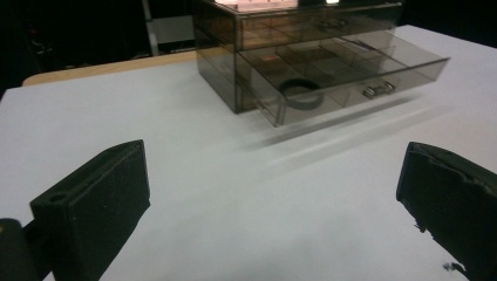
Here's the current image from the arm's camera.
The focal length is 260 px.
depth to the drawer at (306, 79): 29.1 centimetres
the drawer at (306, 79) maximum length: 23.1 centimetres
